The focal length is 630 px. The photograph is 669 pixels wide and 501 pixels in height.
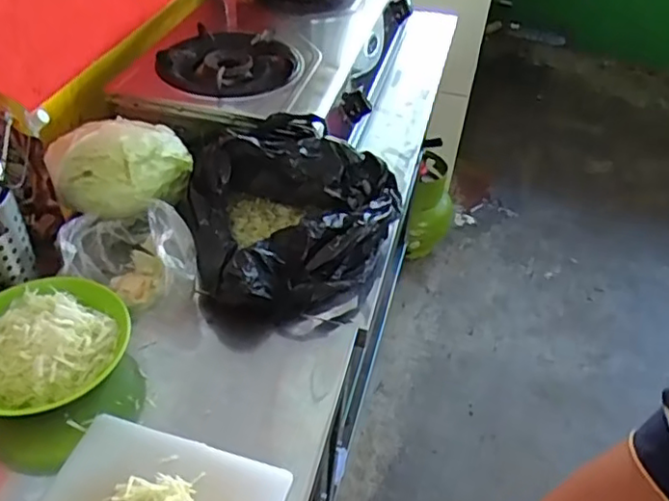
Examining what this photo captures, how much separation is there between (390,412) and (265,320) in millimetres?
883

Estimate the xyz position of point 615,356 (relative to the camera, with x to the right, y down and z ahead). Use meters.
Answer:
(0.741, 0.281, 1.671)

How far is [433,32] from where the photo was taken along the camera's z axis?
1352 mm

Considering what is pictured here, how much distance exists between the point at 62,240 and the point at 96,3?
0.42 meters

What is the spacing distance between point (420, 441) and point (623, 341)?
649 millimetres

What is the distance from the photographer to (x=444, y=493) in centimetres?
144.1

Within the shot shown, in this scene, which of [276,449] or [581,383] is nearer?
[276,449]

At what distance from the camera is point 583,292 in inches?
72.95

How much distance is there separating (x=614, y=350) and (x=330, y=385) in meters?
1.25

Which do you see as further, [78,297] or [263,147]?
[263,147]

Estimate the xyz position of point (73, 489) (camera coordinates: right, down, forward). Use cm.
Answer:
(-23.5, 21.6, 57.1)

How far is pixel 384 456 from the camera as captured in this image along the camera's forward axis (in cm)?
146.2

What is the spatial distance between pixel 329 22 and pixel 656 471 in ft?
3.36

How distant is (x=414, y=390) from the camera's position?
1601 mm

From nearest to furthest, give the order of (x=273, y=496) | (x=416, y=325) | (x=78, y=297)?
(x=273, y=496) → (x=78, y=297) → (x=416, y=325)

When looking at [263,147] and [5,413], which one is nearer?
[5,413]

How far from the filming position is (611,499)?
34.4cm

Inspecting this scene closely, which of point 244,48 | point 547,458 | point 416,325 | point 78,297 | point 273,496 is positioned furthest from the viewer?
point 416,325

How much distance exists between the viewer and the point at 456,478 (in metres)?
1.47

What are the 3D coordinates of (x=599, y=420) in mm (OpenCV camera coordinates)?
(648, 416, 1550)

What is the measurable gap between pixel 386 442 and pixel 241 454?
3.058 feet

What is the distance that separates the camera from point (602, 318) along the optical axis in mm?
1775

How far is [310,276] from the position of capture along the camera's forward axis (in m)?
0.75
